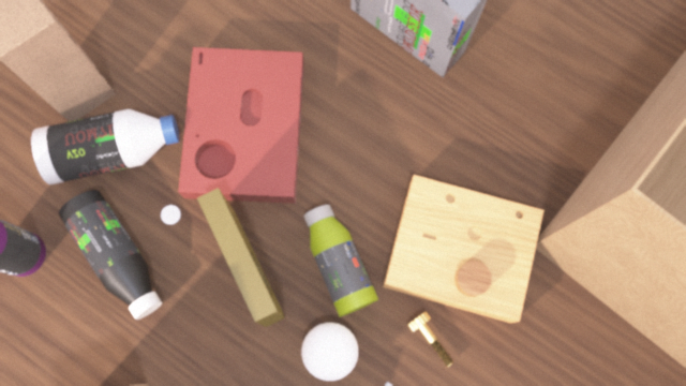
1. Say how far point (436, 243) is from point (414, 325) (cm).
8.7
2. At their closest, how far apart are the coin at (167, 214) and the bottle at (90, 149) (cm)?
5.1
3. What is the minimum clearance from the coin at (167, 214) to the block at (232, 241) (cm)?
3.9
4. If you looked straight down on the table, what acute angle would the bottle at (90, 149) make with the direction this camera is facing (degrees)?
74
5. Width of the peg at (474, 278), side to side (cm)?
3.4
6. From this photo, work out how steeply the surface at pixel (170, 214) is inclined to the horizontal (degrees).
0
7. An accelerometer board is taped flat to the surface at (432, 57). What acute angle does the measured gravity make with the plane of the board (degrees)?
0
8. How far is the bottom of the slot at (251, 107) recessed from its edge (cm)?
0.8
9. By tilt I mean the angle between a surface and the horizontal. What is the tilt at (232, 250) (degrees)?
0
